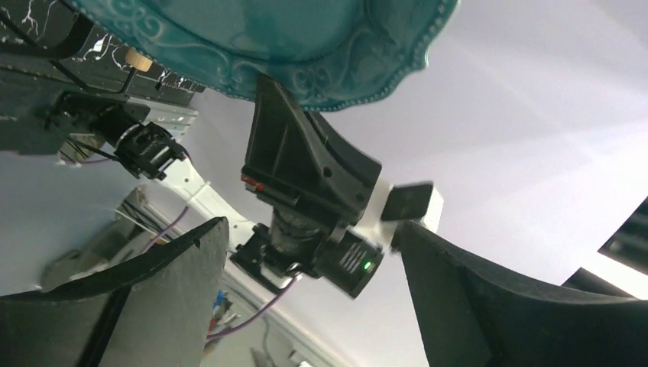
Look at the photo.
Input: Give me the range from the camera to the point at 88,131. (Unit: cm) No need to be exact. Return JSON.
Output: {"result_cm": 55}
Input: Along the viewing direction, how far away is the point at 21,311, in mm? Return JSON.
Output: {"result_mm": 46}
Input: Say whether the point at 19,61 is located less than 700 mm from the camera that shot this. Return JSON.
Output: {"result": true}
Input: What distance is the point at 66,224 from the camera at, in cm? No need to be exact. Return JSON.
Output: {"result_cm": 70}
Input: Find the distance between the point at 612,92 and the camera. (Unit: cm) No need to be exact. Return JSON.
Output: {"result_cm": 71}
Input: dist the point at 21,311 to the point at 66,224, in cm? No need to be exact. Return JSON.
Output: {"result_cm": 82}
